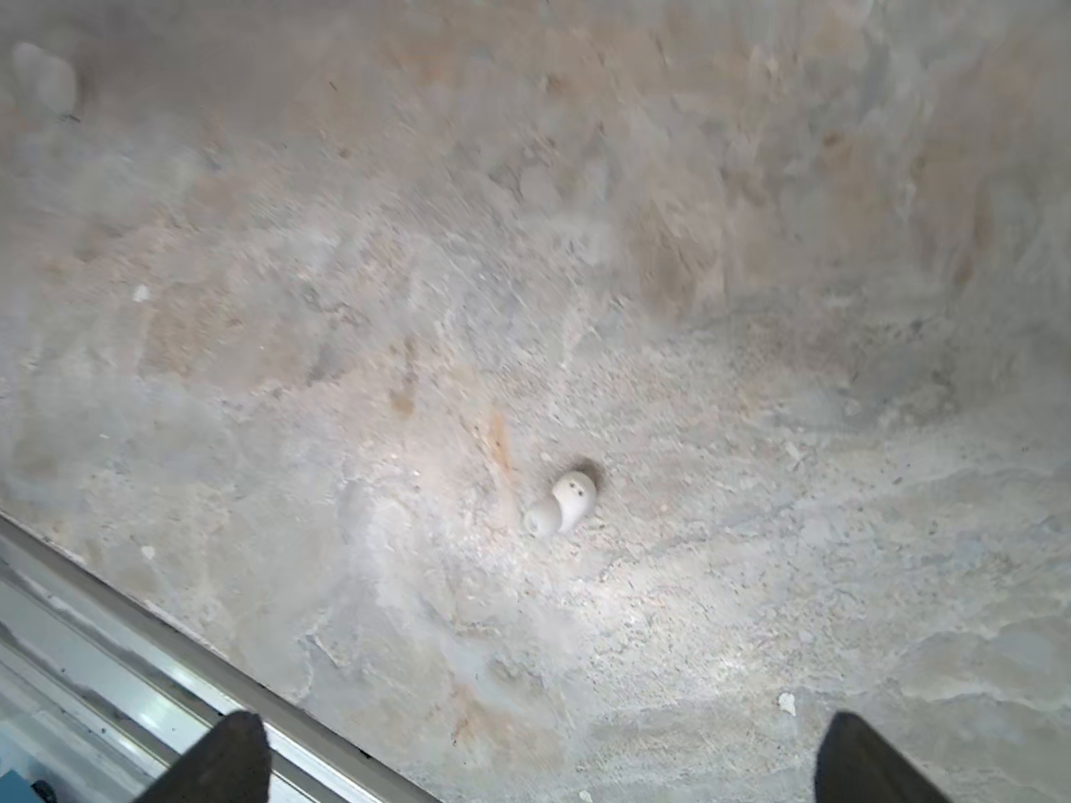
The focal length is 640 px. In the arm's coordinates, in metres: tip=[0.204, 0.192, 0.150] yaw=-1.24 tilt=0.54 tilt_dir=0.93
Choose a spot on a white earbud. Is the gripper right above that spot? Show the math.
White earbud: at (564, 503)
Where the gripper would land: (647, 524)
Gap right in the image: about -0.028 m
Gap up in the image: about 0.008 m
Image right, in the arm's axes = (cos(yaw), sin(yaw)) = (cos(-1.24), sin(-1.24)) = (0.325, -0.946)
Image up, in the arm's axes = (-sin(yaw), cos(yaw)) = (0.946, 0.325)
Move = gap right * image right + gap up * image up = -0.028 * (0.325, -0.946) + 0.008 * (0.946, 0.325) = (-0.002, 0.029) m
Goal = tip + move = (0.204, 0.192) + (-0.002, 0.029) = (0.202, 0.221) m
Length of the move = sqrt((-0.002)^2 + 0.029^2) = 0.029 m
Lined up (within 0.02 m)? 0.029 >= 0.02, so no
